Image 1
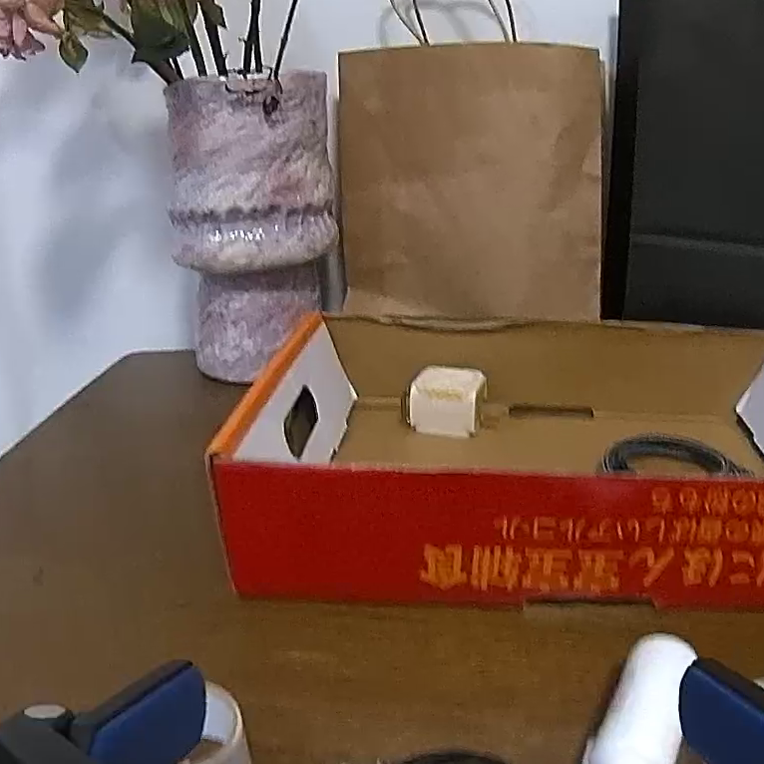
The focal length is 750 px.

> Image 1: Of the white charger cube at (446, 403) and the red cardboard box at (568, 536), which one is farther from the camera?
white charger cube
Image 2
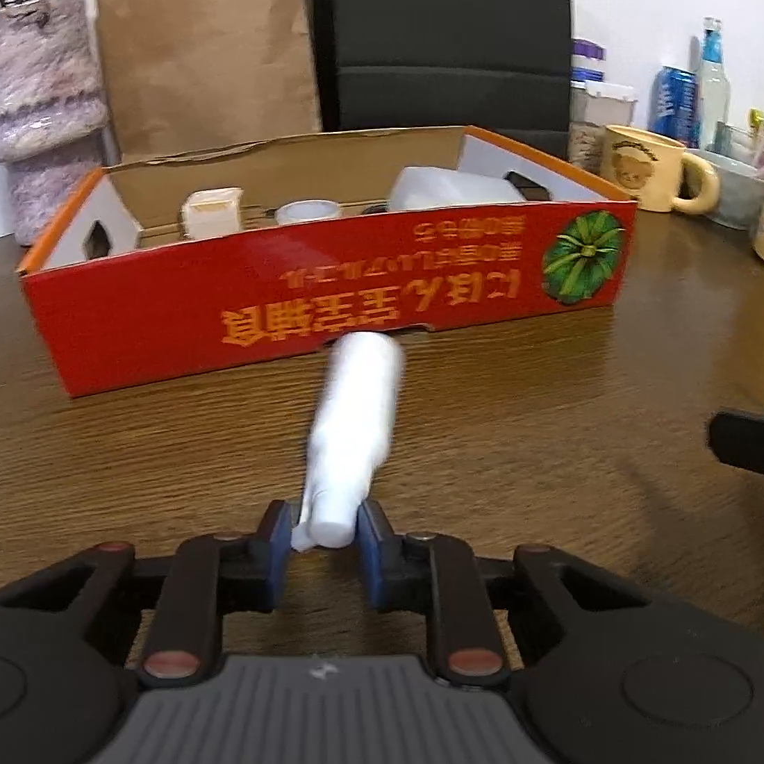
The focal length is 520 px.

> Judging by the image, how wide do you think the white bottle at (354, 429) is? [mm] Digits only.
29
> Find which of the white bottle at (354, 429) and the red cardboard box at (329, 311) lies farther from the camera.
red cardboard box
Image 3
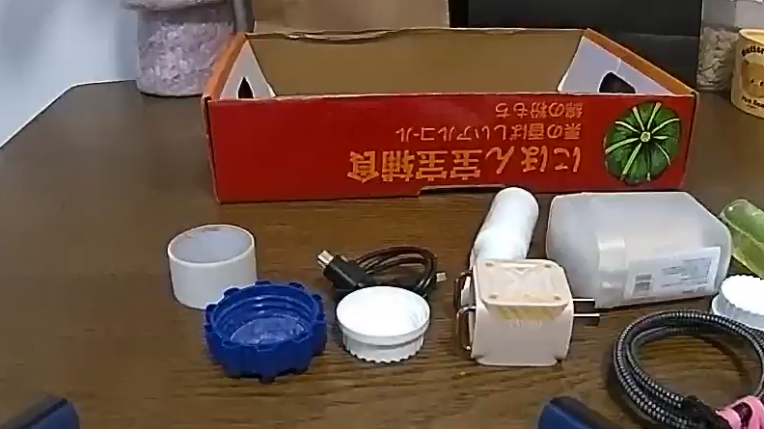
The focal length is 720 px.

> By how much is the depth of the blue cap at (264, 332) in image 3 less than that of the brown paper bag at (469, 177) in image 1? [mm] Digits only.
221
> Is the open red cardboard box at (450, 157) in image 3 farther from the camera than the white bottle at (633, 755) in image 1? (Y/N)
Y.
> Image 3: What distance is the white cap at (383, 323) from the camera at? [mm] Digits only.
310
